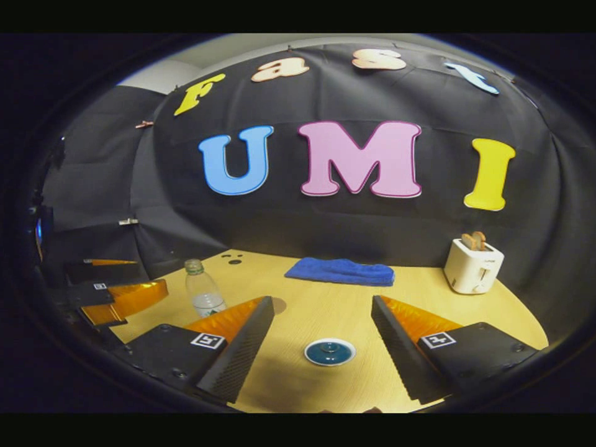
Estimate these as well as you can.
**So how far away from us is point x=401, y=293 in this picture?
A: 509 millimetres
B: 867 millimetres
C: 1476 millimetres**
A

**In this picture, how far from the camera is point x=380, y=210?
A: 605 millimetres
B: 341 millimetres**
A

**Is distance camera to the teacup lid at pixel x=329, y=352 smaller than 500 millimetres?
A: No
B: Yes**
B

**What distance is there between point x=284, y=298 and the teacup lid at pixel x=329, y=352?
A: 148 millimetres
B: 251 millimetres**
B

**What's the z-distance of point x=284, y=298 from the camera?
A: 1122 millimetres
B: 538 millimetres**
B

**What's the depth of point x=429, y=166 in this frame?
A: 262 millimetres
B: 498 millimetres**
B

